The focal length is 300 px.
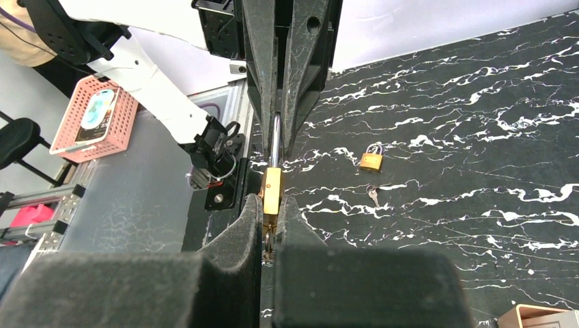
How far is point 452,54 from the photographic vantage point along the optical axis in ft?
2.114

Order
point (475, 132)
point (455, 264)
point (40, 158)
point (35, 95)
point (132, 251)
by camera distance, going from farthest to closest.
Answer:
1. point (35, 95)
2. point (40, 158)
3. point (132, 251)
4. point (475, 132)
5. point (455, 264)

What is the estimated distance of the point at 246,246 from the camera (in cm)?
8.3

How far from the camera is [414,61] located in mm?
669

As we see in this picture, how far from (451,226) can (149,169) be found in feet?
2.311

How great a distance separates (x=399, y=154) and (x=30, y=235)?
932 millimetres

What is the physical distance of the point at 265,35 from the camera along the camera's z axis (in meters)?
0.173

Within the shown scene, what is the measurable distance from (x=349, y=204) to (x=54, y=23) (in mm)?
490

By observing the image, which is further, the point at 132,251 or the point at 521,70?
the point at 132,251

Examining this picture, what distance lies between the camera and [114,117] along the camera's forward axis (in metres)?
0.845

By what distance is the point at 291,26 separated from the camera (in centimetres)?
17.4

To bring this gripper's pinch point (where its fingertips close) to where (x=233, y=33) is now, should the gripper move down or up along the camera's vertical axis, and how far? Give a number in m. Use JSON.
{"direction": "up", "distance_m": 0.149}

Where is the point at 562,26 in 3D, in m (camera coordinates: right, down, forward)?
(0.546, -0.282, 0.589)

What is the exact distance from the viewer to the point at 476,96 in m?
0.566

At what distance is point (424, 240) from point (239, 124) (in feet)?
1.504

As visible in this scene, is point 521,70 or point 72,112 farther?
point 72,112

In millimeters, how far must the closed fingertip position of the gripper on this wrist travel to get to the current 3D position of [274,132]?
46

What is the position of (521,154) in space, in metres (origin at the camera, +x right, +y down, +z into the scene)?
(0.377, -0.021, 0.478)

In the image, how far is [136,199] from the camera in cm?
73.1

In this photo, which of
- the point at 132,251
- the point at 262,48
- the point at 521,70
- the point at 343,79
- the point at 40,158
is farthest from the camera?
the point at 40,158

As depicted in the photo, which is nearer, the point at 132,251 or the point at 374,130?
the point at 374,130

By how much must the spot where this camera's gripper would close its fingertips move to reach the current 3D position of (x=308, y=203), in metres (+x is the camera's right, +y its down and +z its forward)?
(0.042, 0.051, 0.410)

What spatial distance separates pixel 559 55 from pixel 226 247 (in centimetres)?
74.8

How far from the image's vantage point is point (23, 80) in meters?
2.010

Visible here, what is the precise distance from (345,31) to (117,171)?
70.9 centimetres

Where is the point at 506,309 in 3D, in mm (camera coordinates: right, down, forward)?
(278, 183, 376)

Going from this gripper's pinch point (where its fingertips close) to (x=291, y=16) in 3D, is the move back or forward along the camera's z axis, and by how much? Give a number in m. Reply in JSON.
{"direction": "forward", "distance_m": 0.032}
